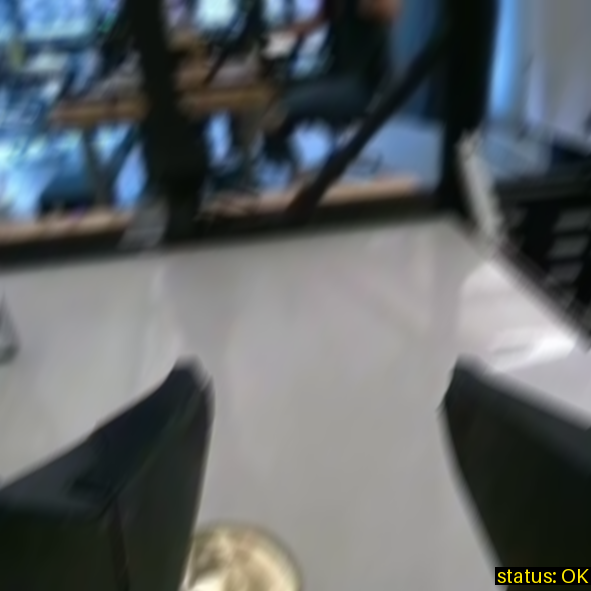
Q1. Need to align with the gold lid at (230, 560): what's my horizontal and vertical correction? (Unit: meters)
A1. 0.033m to the left and 0.155m down

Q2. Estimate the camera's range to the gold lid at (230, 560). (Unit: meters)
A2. 0.262m

